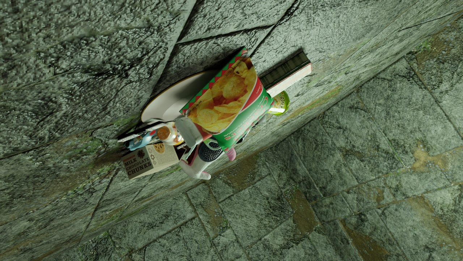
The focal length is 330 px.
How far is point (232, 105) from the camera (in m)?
0.76
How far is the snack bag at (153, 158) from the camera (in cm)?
104.0
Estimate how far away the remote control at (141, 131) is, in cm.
79.7
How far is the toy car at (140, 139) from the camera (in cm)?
87.2
